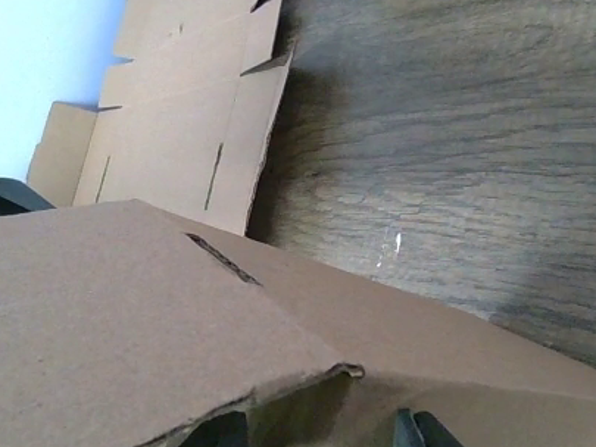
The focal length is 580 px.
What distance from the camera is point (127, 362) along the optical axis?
0.079 meters

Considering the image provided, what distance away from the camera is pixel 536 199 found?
26.4 centimetres

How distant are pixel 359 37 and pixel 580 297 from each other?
0.776ft

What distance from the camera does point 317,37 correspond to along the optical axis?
0.434m

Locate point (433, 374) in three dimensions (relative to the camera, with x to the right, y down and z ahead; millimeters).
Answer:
(23, 26, 98)

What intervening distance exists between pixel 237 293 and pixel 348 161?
280mm

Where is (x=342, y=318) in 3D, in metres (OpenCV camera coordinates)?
(0.009, 0.019, 0.113)

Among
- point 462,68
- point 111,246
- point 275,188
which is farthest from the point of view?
point 275,188

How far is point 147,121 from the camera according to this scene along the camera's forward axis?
63.3cm

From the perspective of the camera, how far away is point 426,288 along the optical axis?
0.981 ft

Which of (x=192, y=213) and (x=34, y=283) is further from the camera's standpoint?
(x=192, y=213)

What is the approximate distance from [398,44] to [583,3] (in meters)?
0.118

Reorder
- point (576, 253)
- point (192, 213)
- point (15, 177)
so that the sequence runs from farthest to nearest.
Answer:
point (15, 177) → point (192, 213) → point (576, 253)

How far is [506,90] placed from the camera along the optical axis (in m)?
0.292

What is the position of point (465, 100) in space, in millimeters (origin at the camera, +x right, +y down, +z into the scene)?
(91, -67, 311)

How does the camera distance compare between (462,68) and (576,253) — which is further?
(462,68)

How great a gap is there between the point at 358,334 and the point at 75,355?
0.049 m

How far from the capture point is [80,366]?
0.077m

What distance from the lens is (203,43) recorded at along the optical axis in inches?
22.36

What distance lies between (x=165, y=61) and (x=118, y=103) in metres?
0.111

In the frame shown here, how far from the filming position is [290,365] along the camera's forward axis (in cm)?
8.2

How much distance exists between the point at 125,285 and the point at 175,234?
0.027m

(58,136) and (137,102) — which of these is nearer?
(137,102)
